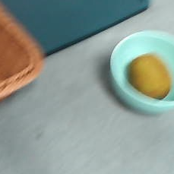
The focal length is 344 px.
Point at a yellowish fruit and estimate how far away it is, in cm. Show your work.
Location: (150, 75)
Edge pixels: (128, 76), (170, 76)
Apparent span = 170 - 128 = 42 px
True span ≈ 5.6 cm
Distance = focal length * true span / apparent span = 344 * 5.6 / 42 = 45.9 cm
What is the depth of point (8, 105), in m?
0.428
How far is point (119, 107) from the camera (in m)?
0.467
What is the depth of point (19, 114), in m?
0.425
